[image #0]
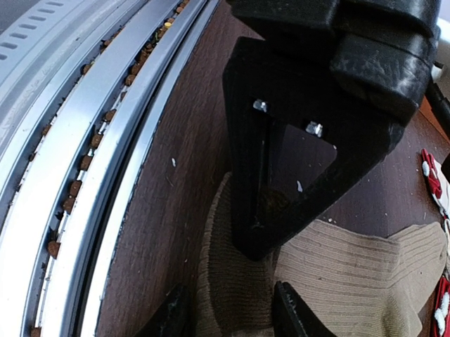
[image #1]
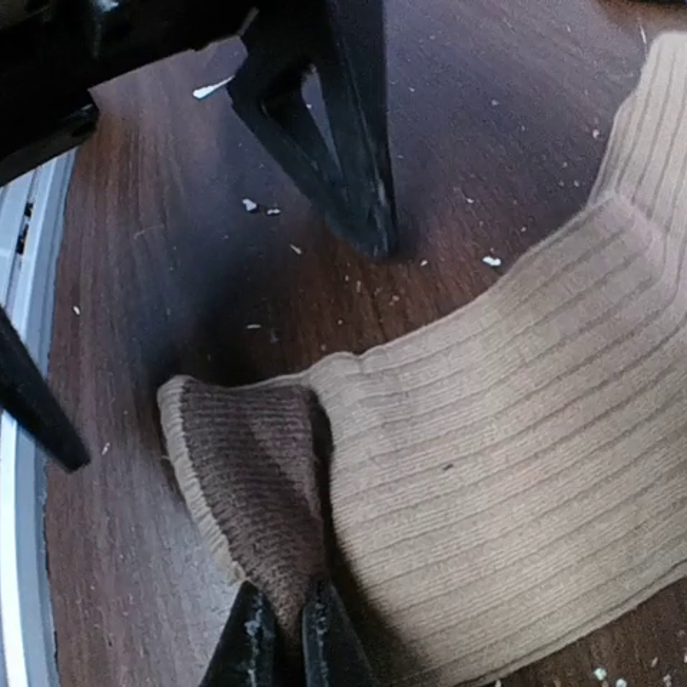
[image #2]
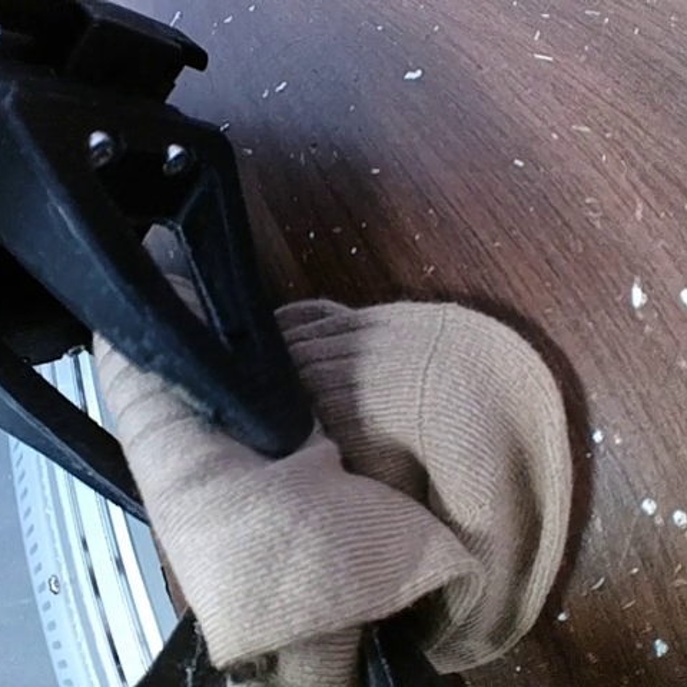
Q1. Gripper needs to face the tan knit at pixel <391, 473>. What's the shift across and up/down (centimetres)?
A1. Right by 1.8 centimetres; up by 3.1 centimetres

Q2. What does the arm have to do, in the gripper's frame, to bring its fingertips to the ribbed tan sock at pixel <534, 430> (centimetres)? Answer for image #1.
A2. Right by 5.5 centimetres; up by 2.9 centimetres; forward by 2.0 centimetres

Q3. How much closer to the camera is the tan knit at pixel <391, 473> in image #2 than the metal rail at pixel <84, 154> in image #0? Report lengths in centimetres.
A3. 2.1 centimetres

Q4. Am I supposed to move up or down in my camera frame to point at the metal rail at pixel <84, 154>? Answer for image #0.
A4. Up

